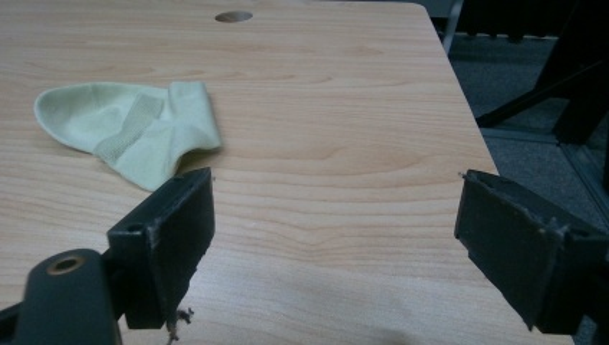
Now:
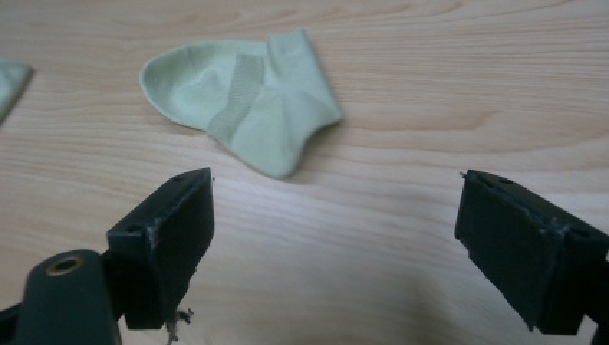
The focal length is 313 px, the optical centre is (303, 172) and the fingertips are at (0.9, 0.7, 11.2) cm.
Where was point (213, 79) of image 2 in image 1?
[114, 113]
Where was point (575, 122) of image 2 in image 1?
[395, 157]
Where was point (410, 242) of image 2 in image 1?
[260, 240]
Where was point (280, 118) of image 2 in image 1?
[167, 144]
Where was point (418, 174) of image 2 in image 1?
[277, 190]
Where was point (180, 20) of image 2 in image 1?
[95, 68]
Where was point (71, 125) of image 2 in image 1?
out of view
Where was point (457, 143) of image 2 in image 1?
[311, 168]
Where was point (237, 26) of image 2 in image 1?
[149, 77]
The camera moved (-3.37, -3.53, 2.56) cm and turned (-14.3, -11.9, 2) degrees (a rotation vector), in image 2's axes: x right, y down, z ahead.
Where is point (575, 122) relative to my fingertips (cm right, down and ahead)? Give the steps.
In image 1: (395, 157)
Lens distortion: small
Corrected for the turn = (395, 157) rotated by (14.3, 11.9, -2) degrees = (476, 65)
Parallax in x = 476 - 575 = -99 px
Pixels from centre = 476 - 303 = 173 px
Depth = (focal length * move right - pixels from centre * move ahead) / parallax = (313 * (-3.37) - 173 * 2.56) / (-99) = (-1054.81 - 442.88) / (-99) = -1497.69 / (-99) = 15.1 cm
Right of the camera = (x - centre x) * depth / focal length = (575 - 303) * 15.1 / 313 = 13.1 cm
Down from the camera = (y - centre y) * depth / focal length = (122 - 172) * 15.1 / 313 = -2.4 cm
From the fingertips = (right, down, depth) - fingertips = (13.1, -2.4, 15.1) - (0.9, 0.7, 11.2) = (12.2, -3.1, 3.9) cm
Between the fingers? no
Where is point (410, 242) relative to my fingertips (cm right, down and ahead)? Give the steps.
In image 1: (260, 240)
Lens distortion: small
Corrected for the turn = (260, 240) rotated by (14.3, 11.9, -2) degrees = (327, 161)
Parallax in x = 327 - 410 = -83 px
Pixels from centre = 327 - 303 = 24 px
Depth = (focal length * move right - pixels from centre * move ahead) / parallax = (313 * (-3.37) - 24 * 2.56) / (-83) = (-1054.81 - 61.44) / (-83) = -1116.25 / (-83) = 13.4 cm
Right of the camera = (x - centre x) * depth / focal length = (410 - 303) * 13.4 / 313 = 4.6 cm
Down from the camera = (y - centre y) * depth / focal length = (242 - 172) * 13.4 / 313 = 3.0 cm
From the fingertips = (right, down, depth) - fingertips = (4.6, 3.0, 13.4) - (0.9, 0.7, 11.2) = (3.7, 2.3, 2.2) cm
Between the fingers? no
